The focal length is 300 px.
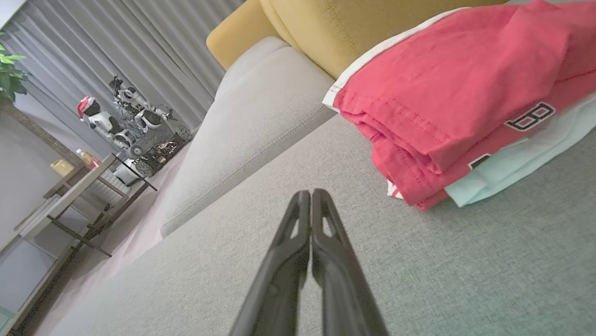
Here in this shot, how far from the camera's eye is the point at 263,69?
125.3 centimetres

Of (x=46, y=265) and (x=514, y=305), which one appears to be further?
(x=46, y=265)

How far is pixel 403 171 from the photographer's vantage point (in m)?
0.183

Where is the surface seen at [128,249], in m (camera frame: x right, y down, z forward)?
(-1.054, 0.506, 1.874)

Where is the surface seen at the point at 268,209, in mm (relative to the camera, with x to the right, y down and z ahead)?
(-31, 45, 326)

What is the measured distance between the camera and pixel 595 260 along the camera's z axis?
12.7 cm

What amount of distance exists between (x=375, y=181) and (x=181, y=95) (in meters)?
3.859

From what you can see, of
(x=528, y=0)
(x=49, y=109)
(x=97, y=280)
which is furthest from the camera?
(x=49, y=109)

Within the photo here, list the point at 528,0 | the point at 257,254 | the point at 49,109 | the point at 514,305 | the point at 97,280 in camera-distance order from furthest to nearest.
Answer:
1. the point at 49,109
2. the point at 97,280
3. the point at 528,0
4. the point at 257,254
5. the point at 514,305

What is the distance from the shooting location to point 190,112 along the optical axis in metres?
3.793

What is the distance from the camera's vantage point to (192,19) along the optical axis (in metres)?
3.394

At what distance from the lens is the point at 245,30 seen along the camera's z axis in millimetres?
2685

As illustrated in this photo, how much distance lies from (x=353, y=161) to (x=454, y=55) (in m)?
0.127

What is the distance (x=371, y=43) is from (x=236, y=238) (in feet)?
1.325

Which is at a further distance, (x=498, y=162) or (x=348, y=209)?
(x=348, y=209)

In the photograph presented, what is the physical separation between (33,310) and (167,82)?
255.7 centimetres

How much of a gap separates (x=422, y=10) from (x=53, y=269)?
284.1cm

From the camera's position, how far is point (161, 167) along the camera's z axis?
3274 mm

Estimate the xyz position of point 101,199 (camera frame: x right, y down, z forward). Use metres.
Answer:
(-2.113, 0.338, 3.252)

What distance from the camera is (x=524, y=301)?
0.438 feet

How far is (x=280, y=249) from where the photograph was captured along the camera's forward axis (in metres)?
0.078

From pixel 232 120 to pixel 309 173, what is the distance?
585mm

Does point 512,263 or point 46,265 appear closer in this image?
point 512,263
